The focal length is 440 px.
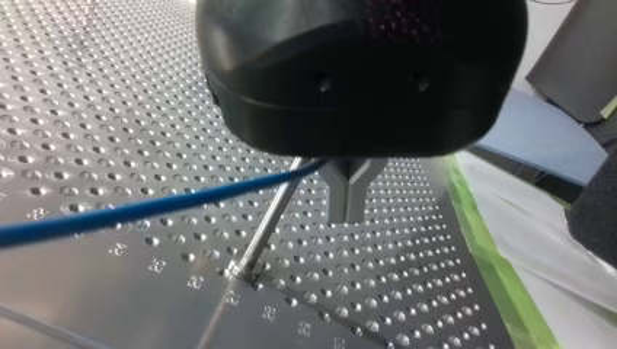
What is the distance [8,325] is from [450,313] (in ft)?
0.83

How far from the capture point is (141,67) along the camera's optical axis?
42.2 centimetres

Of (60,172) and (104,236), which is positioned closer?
(104,236)

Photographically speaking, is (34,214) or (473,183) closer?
(34,214)

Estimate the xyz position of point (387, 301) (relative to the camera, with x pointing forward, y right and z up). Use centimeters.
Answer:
(28.2, 4.7, -7.2)

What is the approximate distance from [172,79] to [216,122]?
8.2 centimetres

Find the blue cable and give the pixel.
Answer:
(146, 210)

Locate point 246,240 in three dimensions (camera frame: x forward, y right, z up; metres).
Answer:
(0.266, -0.040, -0.032)

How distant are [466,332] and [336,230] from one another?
11.1 centimetres

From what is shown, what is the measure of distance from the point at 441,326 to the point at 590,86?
1217 millimetres

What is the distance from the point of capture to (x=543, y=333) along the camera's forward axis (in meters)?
0.34

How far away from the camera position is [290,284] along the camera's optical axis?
0.25 metres

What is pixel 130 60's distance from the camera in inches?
16.74

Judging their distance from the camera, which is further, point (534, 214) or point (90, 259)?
point (534, 214)

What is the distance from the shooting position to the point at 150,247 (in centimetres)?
22.4

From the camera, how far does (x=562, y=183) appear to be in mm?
899

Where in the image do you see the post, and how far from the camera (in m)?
(268,220), 0.227 m

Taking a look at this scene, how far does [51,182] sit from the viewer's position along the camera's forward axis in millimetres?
231

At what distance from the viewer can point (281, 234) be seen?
289 mm
